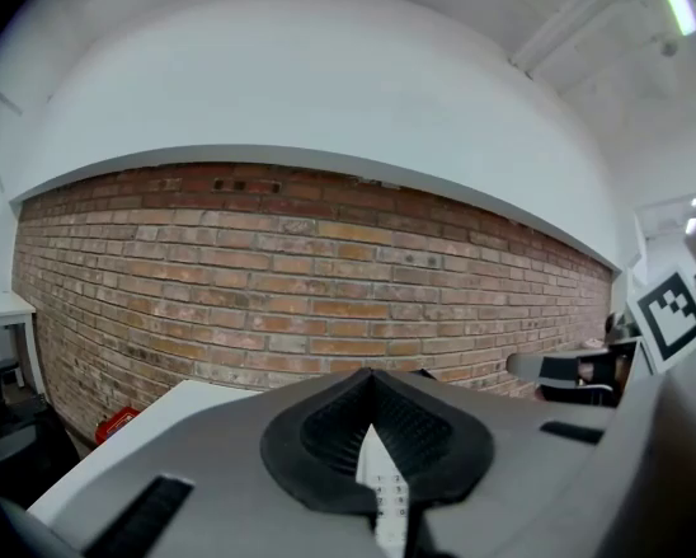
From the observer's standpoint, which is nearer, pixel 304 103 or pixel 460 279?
pixel 304 103

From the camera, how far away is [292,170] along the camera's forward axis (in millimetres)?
565

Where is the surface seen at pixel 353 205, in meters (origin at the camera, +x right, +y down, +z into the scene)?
(0.015, -0.234, 0.586)

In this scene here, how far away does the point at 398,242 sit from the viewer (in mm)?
601

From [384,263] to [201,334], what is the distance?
2.012 feet

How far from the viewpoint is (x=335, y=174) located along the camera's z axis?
58.1cm

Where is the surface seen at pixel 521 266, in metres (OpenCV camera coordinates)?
(0.794, -0.056, 0.679)

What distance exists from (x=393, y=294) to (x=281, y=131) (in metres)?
0.566

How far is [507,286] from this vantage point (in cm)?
66.3

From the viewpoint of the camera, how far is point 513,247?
2.213 ft

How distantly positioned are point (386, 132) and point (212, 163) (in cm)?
57.4

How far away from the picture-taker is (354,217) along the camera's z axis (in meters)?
0.586

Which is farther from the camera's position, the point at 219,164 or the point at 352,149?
the point at 219,164

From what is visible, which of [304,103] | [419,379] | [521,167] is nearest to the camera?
[419,379]

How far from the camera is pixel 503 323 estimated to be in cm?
65.6

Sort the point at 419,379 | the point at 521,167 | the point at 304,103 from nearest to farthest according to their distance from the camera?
1. the point at 419,379
2. the point at 304,103
3. the point at 521,167

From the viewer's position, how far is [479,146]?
49.7 cm

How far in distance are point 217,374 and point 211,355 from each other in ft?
0.207

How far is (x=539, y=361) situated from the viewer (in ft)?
0.367

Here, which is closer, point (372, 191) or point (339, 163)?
point (339, 163)

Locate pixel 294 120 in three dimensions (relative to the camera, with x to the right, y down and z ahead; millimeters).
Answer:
(-156, -423, 423)

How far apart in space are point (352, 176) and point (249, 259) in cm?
41.7

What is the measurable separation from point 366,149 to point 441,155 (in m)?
0.236
